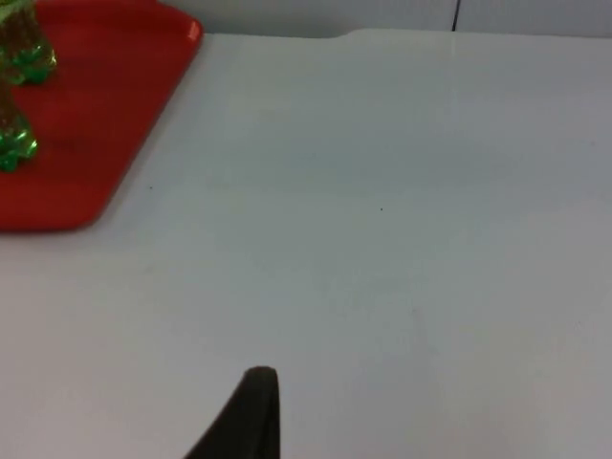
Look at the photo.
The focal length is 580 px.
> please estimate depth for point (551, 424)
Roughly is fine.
399 mm
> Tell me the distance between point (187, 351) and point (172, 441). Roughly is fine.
69 mm
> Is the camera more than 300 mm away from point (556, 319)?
yes
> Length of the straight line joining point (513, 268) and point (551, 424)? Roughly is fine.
135 mm
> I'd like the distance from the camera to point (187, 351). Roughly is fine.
441 mm
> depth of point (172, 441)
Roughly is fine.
397 mm
